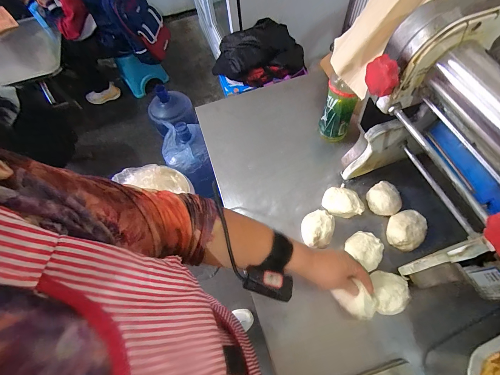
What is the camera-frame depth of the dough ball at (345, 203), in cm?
53.5
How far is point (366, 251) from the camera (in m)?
0.477
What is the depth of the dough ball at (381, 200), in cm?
53.2
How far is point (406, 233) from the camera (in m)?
0.486
